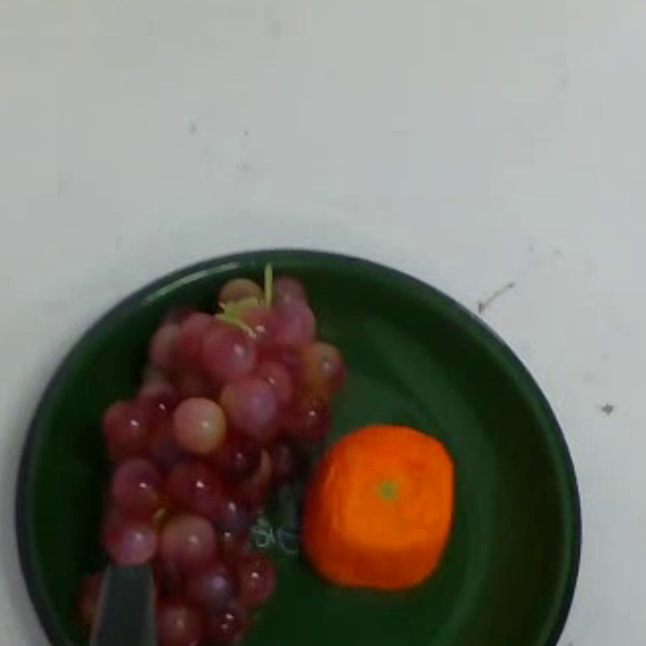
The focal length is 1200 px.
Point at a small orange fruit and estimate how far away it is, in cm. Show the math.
Location: (382, 487)
Opposite edges: (377, 426), (377, 587)
Size in pixels = 587 - 426 = 161 px
Actual size ≈ 6.3 cm
Distance from the camera = focal length × actual size / size in pixels = 1200 × 6.3 / 161 = 47.0 cm
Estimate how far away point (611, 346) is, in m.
0.535
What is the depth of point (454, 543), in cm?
49.5
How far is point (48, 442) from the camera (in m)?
0.469
